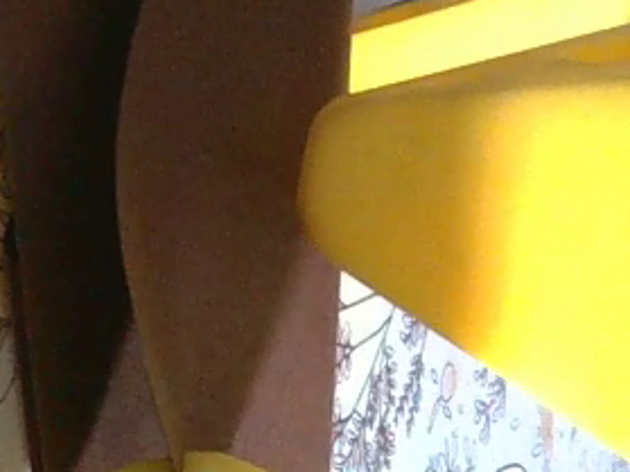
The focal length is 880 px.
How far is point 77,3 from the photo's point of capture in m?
0.093

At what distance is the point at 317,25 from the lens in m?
0.116

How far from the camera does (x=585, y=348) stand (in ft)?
0.258

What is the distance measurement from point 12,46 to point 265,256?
4.0cm

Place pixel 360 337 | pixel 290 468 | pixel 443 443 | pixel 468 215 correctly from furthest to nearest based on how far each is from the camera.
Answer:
pixel 443 443 > pixel 360 337 > pixel 290 468 > pixel 468 215

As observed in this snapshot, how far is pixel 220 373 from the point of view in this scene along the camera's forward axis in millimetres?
103

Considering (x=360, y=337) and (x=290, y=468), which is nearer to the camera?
(x=290, y=468)

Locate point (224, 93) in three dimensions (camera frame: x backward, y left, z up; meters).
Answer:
(-0.105, 0.011, 0.017)

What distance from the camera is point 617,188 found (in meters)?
0.075

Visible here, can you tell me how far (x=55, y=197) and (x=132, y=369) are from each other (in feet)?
0.077

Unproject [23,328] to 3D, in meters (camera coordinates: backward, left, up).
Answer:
(-0.091, 0.031, -0.010)

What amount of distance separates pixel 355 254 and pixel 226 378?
2.6 centimetres

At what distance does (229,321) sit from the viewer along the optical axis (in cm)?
10.5

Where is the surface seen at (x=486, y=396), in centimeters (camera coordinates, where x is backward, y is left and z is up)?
(-23.5, -4.2, -4.0)

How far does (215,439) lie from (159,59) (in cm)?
4.4

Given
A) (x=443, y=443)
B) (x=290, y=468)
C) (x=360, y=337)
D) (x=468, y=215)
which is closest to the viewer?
(x=468, y=215)

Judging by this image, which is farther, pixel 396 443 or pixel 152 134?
pixel 396 443

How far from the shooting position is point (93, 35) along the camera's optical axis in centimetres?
9.5

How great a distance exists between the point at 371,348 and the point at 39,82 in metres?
0.098

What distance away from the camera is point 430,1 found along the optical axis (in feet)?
0.456

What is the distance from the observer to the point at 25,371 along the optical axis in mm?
91

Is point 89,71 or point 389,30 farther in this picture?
point 389,30
